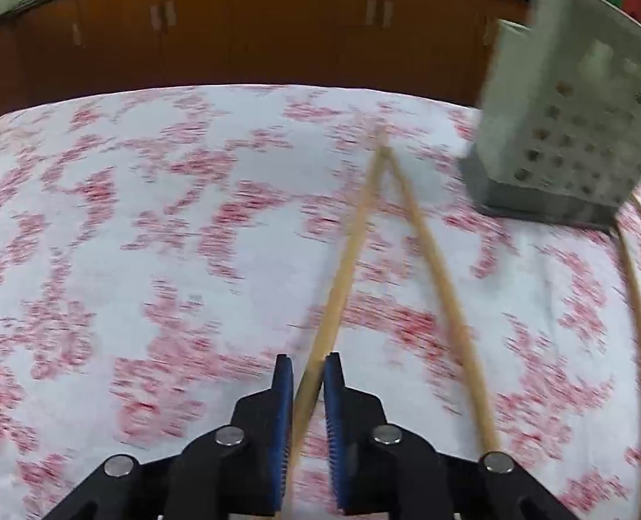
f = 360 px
### Work out how far the point at column 57, row 222 is from the camera's viewpoint. A rough figure will do. Answer in a sentence.
It's 173mm away.

### depth of the point at column 460, row 6
A rough figure will do. Answer in a sentence.
The camera is 988mm from the point at column 460, row 6.

### the depth at the point at column 310, row 323? A rough figure will do. Answer in a sentence.
The point at column 310, row 323 sits about 146mm away.

### What depth does the camera see the point at column 220, row 20 at? A rough figure will do. Tell me briefly.
1059mm or so.

### Give me the range from the camera to the point at column 291, row 517. A rough figure will do. Answer in a sentence.
It's about 96mm away.

### Is the point at column 318, row 404 nearer to the camera than the point at column 411, row 458, or the other way round? Tell me briefly.
The point at column 411, row 458, I think.

### I'd like to know the distance between the point at column 310, row 323 and the point at column 291, row 517. A rough figure will do. Tell me briefly.
Around 77mm.

